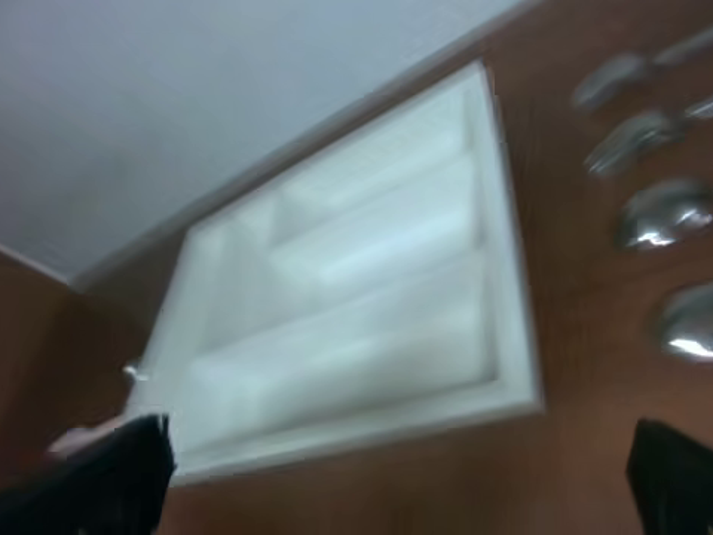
> How far into the scene is pixel [383, 176], counting from the camera?
Around 520 mm
> Find the real distance, not the image one, between pixel [122, 302] and pixel [383, 176].
Around 606 mm
> What distance is pixel [127, 352] from the camera at?
Around 766 mm
> Compute the depth of pixel [178, 504] in camera coordinates.
Around 508 mm
> Out of pixel [556, 161] and pixel [122, 302], which is closer in?
Pixel [556, 161]
> How far is pixel [637, 85] from pixel [596, 130]?
Around 52 mm
> I want to know how far pixel [596, 130] is from the camera.
Around 393 mm
